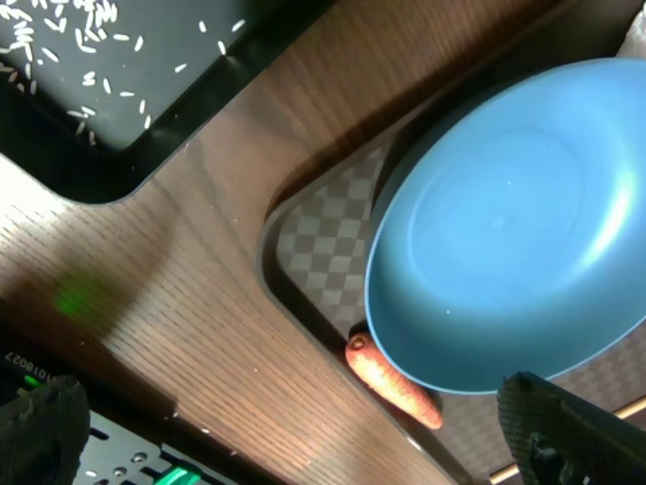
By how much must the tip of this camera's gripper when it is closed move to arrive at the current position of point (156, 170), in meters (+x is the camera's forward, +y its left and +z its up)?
(0.093, 0.065, 0.066)

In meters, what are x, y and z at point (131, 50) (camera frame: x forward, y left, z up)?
(0.182, 0.083, 0.083)

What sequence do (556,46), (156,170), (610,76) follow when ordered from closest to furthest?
(156,170)
(610,76)
(556,46)

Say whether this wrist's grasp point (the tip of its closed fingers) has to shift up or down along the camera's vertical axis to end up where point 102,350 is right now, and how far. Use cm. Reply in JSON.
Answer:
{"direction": "down", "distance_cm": 3.3}

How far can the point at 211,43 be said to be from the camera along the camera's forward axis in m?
0.189

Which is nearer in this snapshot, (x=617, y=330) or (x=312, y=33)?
(x=312, y=33)

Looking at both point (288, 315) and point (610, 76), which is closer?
point (610, 76)

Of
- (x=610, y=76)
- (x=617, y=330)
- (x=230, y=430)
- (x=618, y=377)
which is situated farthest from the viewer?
(x=618, y=377)

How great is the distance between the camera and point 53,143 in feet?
0.602

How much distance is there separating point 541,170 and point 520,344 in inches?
4.50

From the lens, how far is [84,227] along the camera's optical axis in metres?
0.219

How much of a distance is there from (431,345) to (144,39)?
0.232 m

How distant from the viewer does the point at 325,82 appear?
214 millimetres

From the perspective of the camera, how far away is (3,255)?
21.5 cm

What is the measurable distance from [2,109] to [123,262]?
95 millimetres

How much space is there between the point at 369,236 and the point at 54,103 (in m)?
0.169

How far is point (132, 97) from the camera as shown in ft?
0.627

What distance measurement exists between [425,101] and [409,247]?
0.085 meters

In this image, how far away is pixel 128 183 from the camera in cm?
18.9

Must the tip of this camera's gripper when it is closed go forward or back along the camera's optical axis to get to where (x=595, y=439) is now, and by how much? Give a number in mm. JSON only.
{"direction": "back", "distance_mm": 26}

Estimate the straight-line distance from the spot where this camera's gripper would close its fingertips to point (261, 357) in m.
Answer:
0.208

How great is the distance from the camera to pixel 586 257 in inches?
11.59

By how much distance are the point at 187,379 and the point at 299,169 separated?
16.3cm

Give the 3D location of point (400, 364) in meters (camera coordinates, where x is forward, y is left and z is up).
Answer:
(0.253, -0.043, -0.069)

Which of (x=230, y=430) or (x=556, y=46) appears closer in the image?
(x=556, y=46)

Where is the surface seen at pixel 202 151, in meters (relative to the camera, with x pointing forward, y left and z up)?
(0.215, 0.061, 0.046)

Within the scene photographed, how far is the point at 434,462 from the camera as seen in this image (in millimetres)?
398
